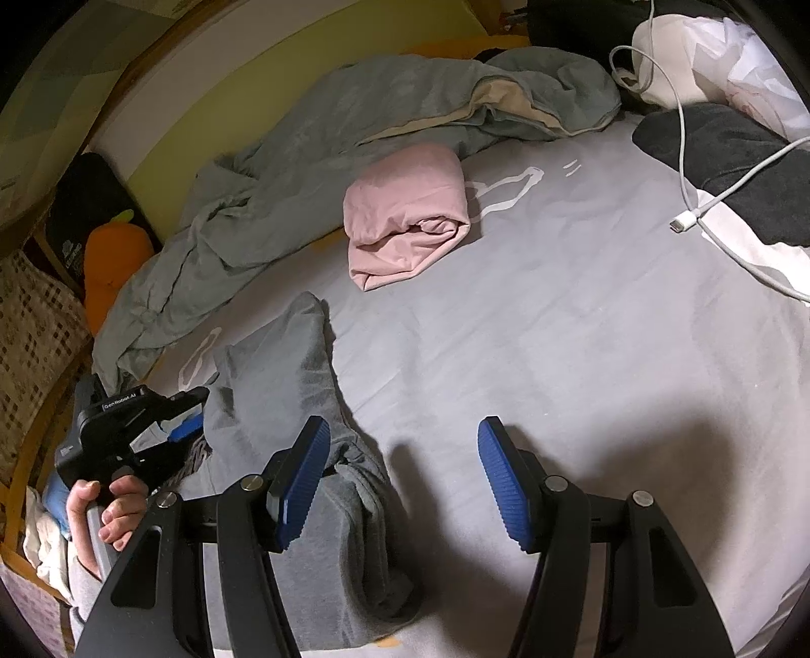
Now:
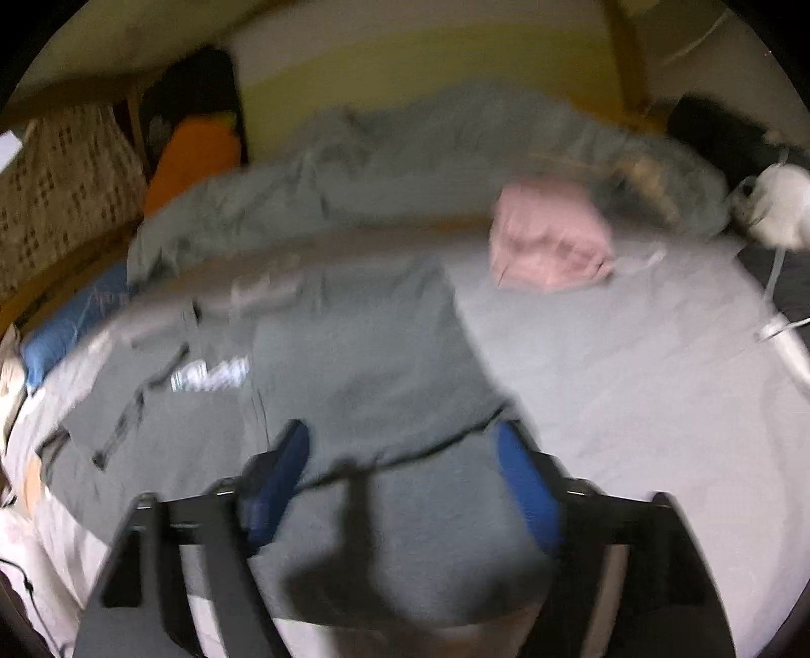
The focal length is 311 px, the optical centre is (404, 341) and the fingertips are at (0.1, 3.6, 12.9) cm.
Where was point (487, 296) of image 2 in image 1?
[351, 312]
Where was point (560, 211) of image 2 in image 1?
[403, 188]
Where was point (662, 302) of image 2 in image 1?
[539, 237]
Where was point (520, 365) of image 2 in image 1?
[369, 389]
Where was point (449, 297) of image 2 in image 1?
[318, 329]
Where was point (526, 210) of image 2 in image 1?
[368, 205]
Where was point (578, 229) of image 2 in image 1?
[421, 202]
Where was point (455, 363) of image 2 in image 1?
[315, 406]
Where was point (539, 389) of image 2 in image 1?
[389, 410]
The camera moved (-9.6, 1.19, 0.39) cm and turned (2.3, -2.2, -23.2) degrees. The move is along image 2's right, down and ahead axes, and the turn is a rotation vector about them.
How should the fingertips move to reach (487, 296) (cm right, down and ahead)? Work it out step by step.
In image 1: (351, 312)
Lens distortion: small
With the camera's turn undone = (351, 312) rotated by (-2.3, 2.2, 23.2) degrees = (376, 308)
Disparity in x = 376 - 487 = -111 px
Pixels from centre = 376 - 404 = -28 px
Depth = (focal length * move right - pixels from centre * move ahead) / disparity = (311 * (-9.6) - (-28) * 0.39) / (-111) = (-2985.6 - (-10.92)) / (-111) = -2974.68 / (-111) = 26.8 cm
Right of the camera: about 7.4 cm
Down from the camera: about -3.9 cm
Offset = (right, down, depth) - fingertips = (7.4, -3.9, 26.8) - (0.1, 3.6, 12.9) = (7.3, -7.5, 13.9) cm
Between the fingers? no
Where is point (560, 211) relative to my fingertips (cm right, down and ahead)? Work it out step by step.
In image 1: (403, 188)
Lens distortion: too large to triangulate
Depth: about 26.8 cm
Right of the camera: about 15.9 cm
Down from the camera: about -13.2 cm
Offset = (right, down, depth) - fingertips = (15.9, -13.2, 26.8) - (0.1, 3.6, 12.9) = (15.8, -16.8, 13.9) cm
Between the fingers? no
